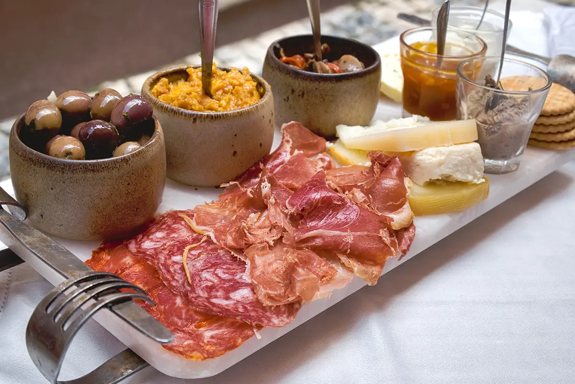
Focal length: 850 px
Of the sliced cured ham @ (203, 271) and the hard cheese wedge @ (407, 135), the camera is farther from the hard cheese wedge.
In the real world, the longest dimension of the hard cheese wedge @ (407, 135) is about 8.9 cm.
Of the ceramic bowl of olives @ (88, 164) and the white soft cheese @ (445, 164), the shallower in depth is the ceramic bowl of olives.
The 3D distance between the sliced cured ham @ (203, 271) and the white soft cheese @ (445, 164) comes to 17.1 cm.
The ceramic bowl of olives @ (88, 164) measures 8.7 cm across.
